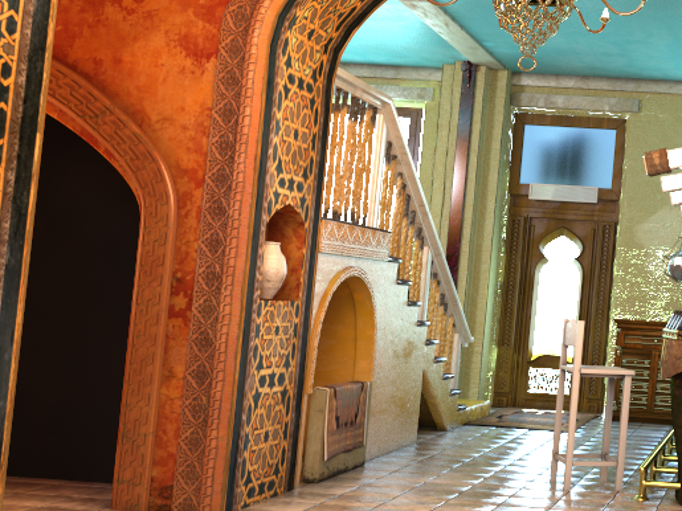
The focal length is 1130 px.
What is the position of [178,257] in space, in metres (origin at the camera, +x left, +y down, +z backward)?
(0.96, 0.01, -7.84)

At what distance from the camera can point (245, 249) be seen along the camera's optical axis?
25.2 feet

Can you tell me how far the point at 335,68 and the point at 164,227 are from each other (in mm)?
1799

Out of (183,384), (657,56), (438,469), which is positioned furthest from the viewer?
(657,56)

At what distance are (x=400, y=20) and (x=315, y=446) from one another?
18.8 ft

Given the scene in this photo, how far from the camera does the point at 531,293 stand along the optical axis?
15.1 m

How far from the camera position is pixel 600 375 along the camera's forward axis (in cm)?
878

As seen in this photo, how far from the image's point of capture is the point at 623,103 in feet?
47.6

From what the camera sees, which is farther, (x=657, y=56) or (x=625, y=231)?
(x=625, y=231)

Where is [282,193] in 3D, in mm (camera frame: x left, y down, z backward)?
(365, -412, -8114)

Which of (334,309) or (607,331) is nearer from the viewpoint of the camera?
(334,309)

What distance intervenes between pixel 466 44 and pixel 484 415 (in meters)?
4.43

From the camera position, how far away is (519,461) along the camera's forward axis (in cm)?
1021

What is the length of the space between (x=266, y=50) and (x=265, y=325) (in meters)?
1.79

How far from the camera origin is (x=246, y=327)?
25.5 feet

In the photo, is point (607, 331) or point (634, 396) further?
point (607, 331)

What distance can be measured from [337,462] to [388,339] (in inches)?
57.9

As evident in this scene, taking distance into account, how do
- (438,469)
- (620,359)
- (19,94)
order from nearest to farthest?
1. (19,94)
2. (438,469)
3. (620,359)

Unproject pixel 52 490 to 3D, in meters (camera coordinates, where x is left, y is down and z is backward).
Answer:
(1.78, 1.57, -8.53)

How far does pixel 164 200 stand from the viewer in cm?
784

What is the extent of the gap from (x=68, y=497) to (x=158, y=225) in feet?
6.21

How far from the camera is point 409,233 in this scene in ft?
36.3

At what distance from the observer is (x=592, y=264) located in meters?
14.8
